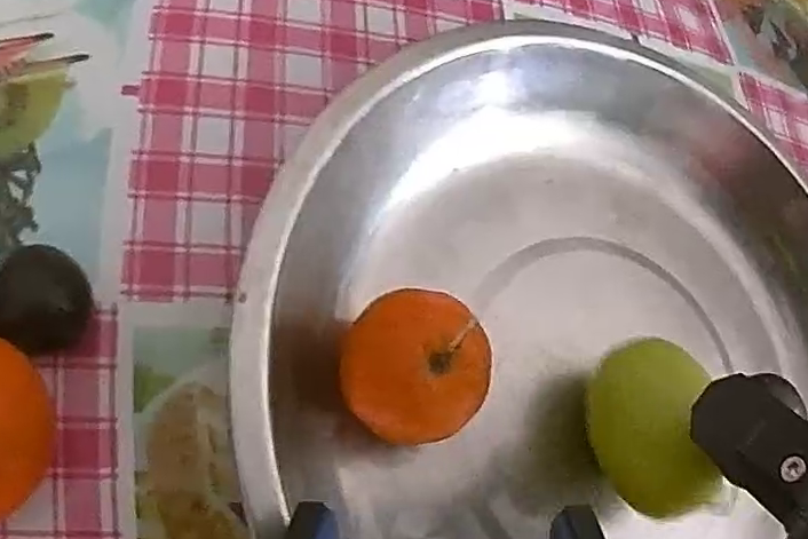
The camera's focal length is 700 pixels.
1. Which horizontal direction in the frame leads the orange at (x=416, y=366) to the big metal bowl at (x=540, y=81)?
right
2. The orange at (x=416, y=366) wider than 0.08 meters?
no
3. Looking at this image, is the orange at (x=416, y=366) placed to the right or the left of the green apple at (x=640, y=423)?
left
